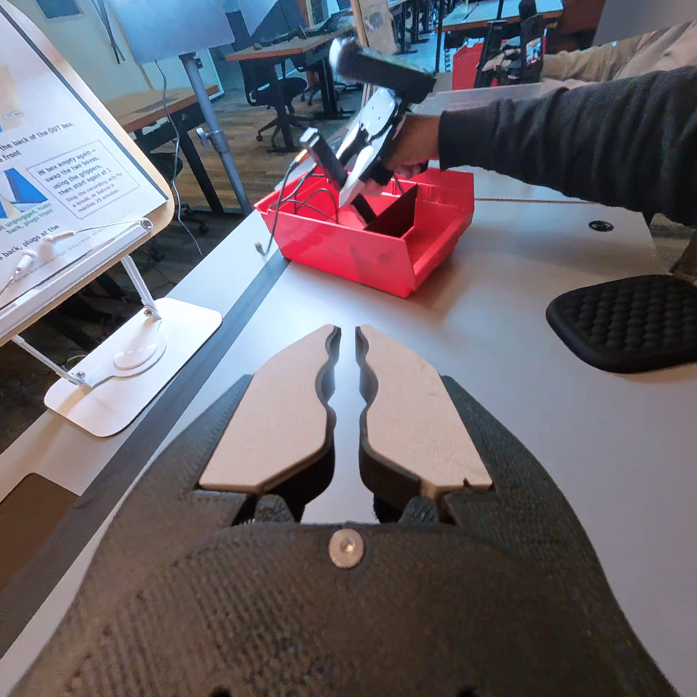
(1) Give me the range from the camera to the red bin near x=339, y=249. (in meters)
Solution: Looks like 0.438 m.
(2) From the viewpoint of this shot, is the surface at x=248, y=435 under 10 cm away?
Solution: Yes
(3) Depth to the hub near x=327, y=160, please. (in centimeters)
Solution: Close to 40.7 cm.
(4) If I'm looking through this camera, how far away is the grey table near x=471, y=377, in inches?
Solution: Somewhere near 13.6 in.
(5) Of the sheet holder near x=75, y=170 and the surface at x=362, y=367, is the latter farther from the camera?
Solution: No
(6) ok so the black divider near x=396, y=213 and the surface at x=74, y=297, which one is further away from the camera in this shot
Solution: It would be the surface at x=74, y=297.
